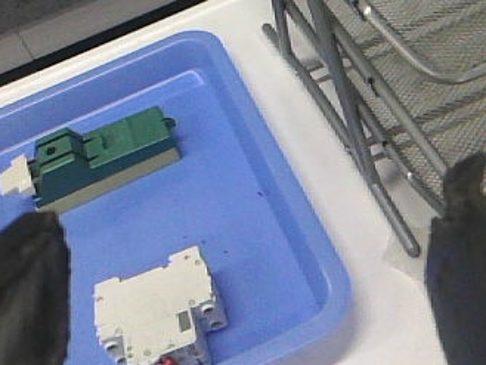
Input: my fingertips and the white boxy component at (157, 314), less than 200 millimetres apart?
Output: nope
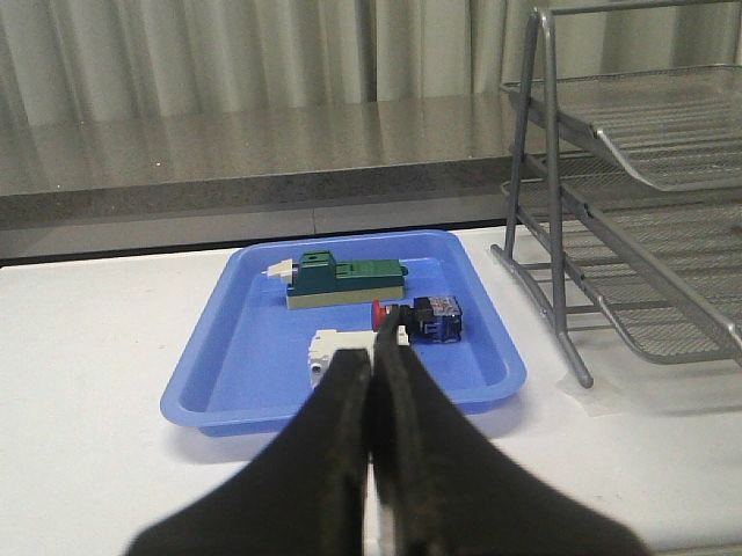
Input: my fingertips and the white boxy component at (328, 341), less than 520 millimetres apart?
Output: yep
